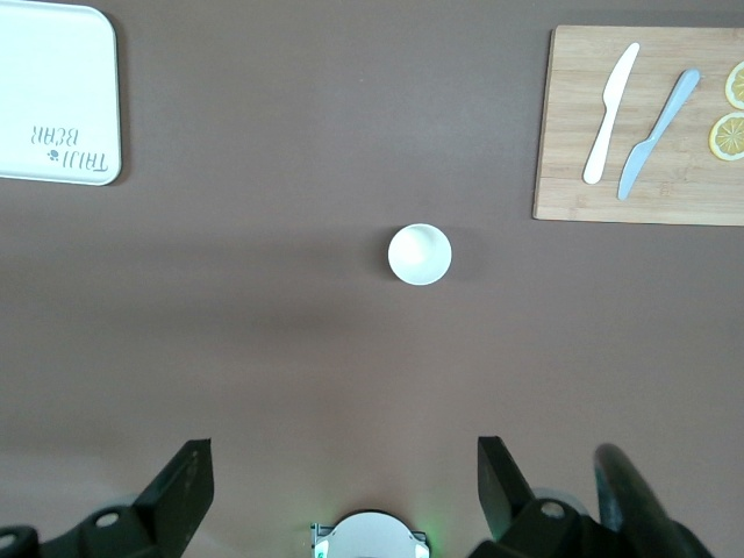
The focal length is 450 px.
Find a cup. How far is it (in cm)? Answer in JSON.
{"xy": [420, 252], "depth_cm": 59.6}
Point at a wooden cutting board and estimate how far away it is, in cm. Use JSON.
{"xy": [686, 186], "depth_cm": 59.5}
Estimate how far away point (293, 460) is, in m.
0.716
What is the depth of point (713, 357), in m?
0.657
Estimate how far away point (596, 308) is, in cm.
64.5
